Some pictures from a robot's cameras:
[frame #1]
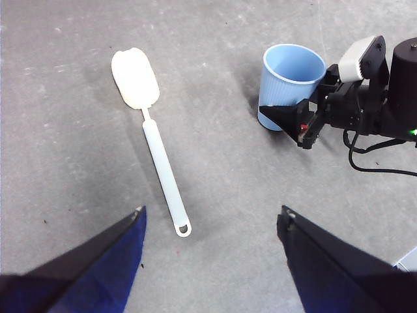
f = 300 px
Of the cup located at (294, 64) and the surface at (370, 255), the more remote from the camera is the cup located at (294, 64).
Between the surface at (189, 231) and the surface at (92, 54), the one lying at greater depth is the surface at (92, 54).
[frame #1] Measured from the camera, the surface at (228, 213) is 39.4 cm away.
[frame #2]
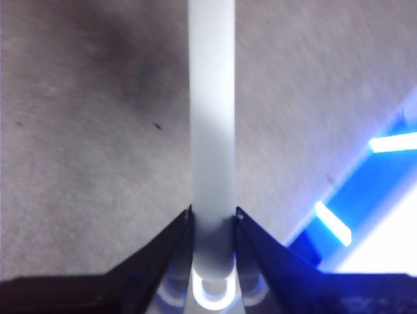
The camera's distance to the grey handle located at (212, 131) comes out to 10.9 cm.
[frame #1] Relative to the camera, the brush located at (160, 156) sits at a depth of 39.0 cm.
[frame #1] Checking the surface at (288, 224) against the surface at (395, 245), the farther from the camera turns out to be the surface at (395, 245).
